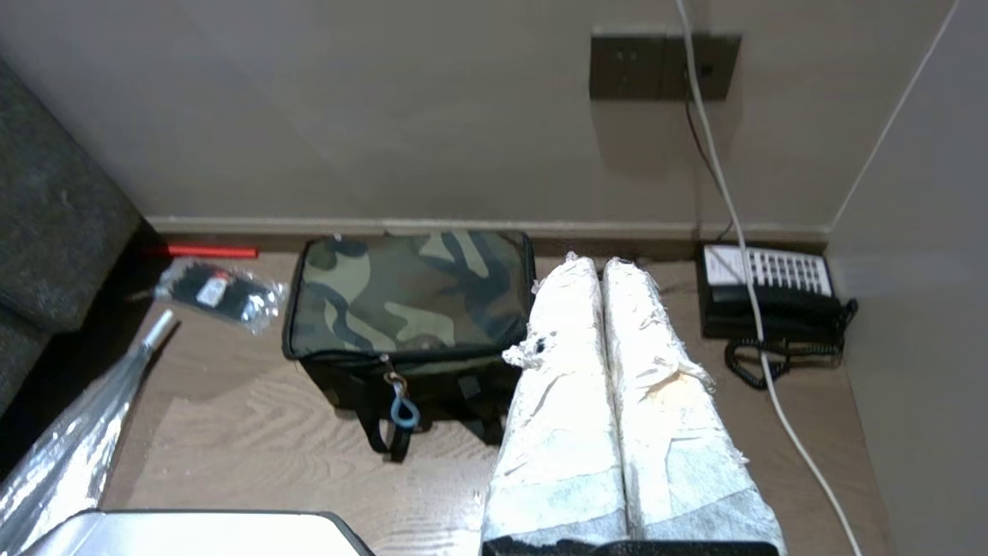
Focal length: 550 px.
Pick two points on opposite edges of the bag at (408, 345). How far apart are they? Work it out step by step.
Actual size ~ 29.8 cm
Edge pixels: (408, 236), (408, 441)
Size in the image = 441 - 236 = 205 px
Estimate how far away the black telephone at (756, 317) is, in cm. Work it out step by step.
Actual size ~ 23.2 cm
Edge pixels: (701, 317), (852, 317)
Size in the image = 852 - 701 = 151 px
Distance = focal length * actual size / size in the image = 550 * 23.2 / 151 = 84.5 cm
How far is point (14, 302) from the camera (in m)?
0.715
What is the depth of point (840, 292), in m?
0.889
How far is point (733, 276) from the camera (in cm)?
90.1
